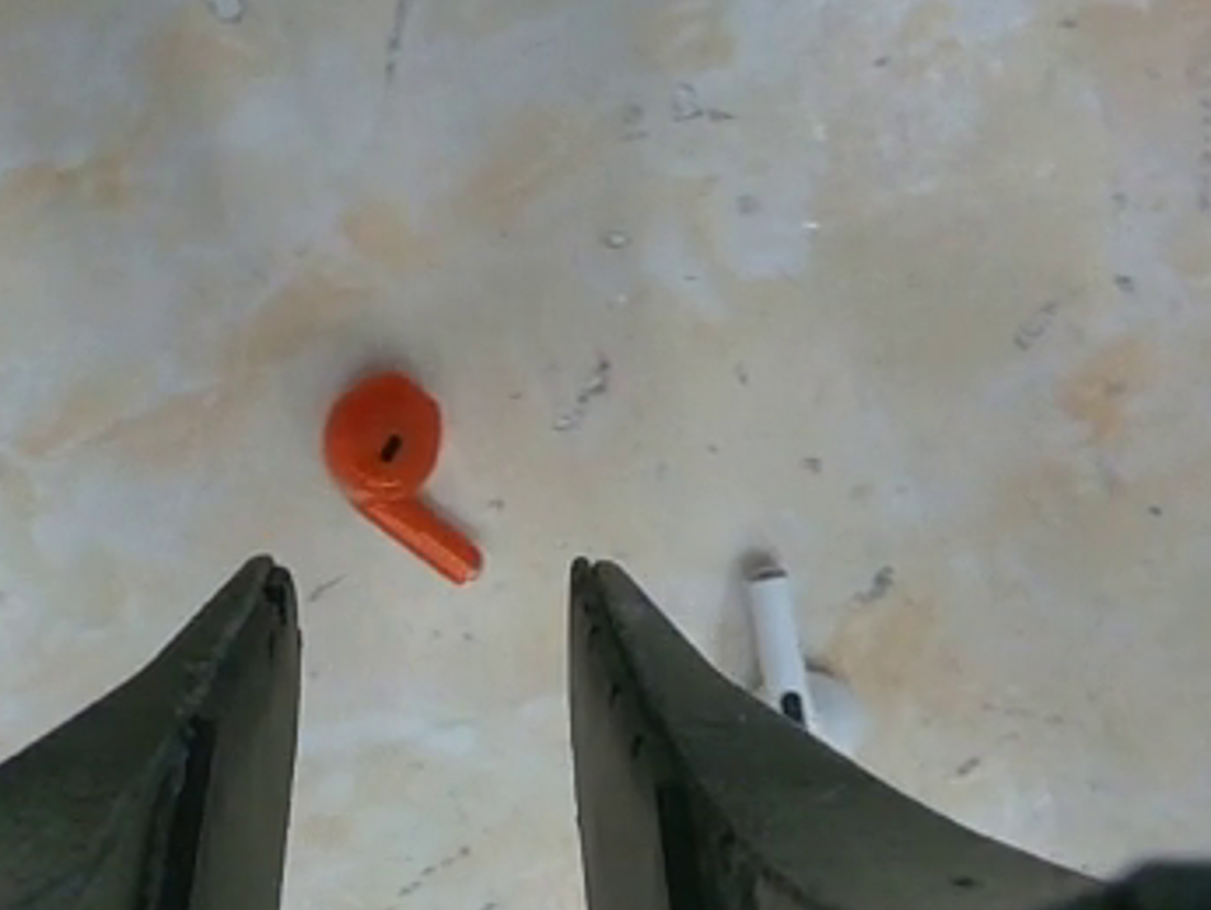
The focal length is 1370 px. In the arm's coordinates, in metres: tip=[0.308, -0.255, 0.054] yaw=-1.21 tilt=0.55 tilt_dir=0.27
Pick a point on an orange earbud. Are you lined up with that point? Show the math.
Orange earbud: pixel (383, 435)
Going straight down, the gripper lands at: (424, 484)
Error right in the picture ≈ -0.005 m
Error up in the picture ≈ 0.006 m
Picture right, in the arm's axes = (cos(yaw), sin(yaw)) = (cos(-1.21), sin(-1.21)) = (0.353, -0.936)
Picture up, in the arm's axes = (-sin(yaw), cos(yaw)) = (0.936, 0.353)
Move = error right · picture right + error up · picture up = -0.005 · (0.353, -0.936) + 0.006 · (0.936, 0.353) = (0.004, 0.007) m
Goal = tip + move = (0.308, -0.255) + (0.004, 0.007) = (0.312, -0.248) m
Length of the move = √(0.004² + 0.007²) = 0.008 m
Lined up (within 0.02 m)? 0.008 < 0.02, so yes
